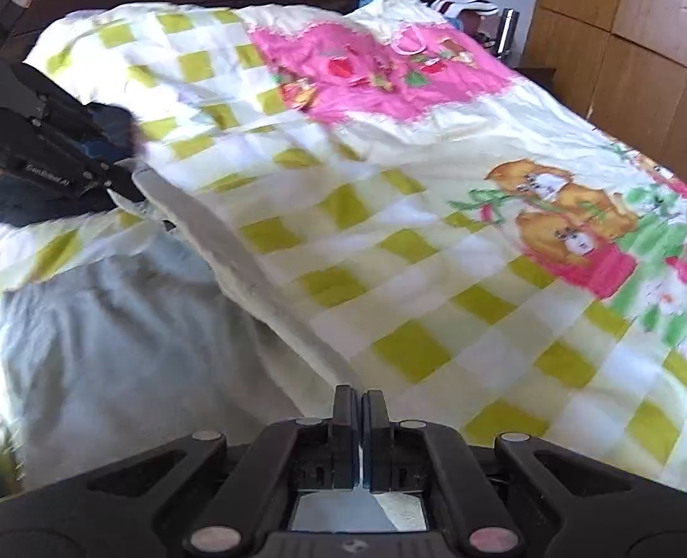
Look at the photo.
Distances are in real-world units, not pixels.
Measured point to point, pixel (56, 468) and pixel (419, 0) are 139 cm apart.
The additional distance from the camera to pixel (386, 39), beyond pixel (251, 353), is 73 cm.
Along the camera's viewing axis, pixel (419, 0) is 120 cm out.
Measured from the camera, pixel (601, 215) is 69 cm away.
